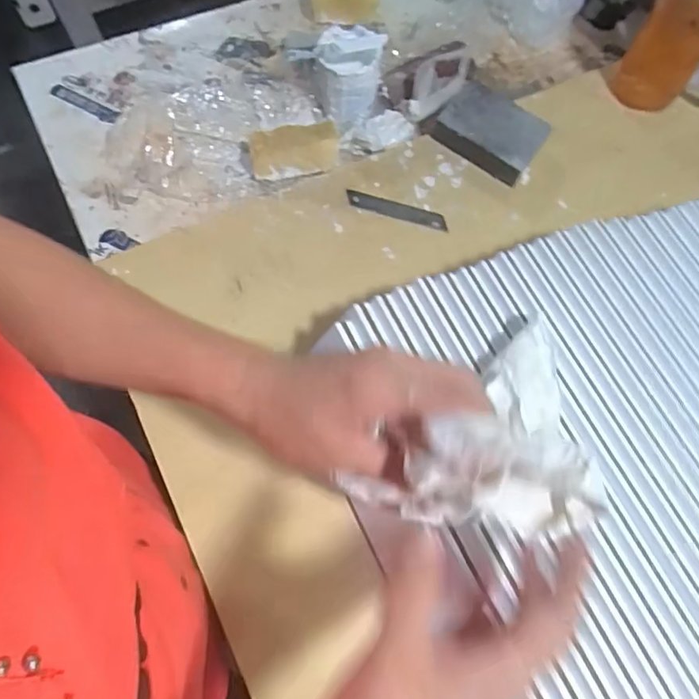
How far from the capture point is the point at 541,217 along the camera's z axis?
0.51 metres

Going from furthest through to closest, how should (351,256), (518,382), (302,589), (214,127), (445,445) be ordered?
(214,127)
(351,256)
(302,589)
(518,382)
(445,445)

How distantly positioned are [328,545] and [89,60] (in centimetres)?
55.2

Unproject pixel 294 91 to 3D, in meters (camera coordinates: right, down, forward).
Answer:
(-0.058, -0.276, 0.563)

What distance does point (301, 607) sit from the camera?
37.5 cm

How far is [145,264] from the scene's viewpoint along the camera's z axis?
46.2 cm

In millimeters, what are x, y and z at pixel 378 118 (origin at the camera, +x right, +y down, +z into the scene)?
(29, -226, 511)

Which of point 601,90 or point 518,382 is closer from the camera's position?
point 518,382

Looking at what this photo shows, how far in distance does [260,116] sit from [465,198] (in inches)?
8.97

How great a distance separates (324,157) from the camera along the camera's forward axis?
49.7cm

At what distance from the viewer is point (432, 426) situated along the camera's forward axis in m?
0.24

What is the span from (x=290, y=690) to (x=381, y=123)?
1.579 feet

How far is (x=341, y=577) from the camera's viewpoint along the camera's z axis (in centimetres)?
38.2

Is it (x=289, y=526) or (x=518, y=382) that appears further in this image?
(x=289, y=526)

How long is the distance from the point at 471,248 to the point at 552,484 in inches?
11.95

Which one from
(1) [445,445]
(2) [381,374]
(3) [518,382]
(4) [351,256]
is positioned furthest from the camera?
(4) [351,256]

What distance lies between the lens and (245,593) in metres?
0.38

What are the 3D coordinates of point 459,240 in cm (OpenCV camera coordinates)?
(10.6, -10.5, 49.8)

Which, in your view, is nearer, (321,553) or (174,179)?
(321,553)

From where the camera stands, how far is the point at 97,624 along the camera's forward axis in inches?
9.21

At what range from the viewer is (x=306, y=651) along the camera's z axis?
1.183ft

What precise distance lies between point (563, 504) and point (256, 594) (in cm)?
24.3

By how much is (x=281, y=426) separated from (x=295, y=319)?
0.19 meters
